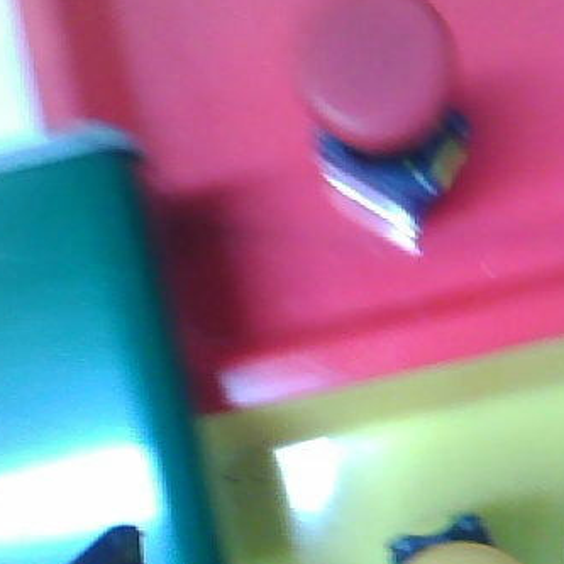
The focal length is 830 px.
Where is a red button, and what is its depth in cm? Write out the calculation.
Pixel: (376, 75)
Opposite edges: (301, 61), (452, 72)
Apparent size = √((452 - 301)² + (72 - 61)²) = 151 px
Real size ≈ 3.5 cm
Depth = focal length × real size / apparent size = 830 × 3.5 / 151 = 19.2 cm
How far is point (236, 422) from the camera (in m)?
0.265
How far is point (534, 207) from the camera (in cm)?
26.9
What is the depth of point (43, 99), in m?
0.248
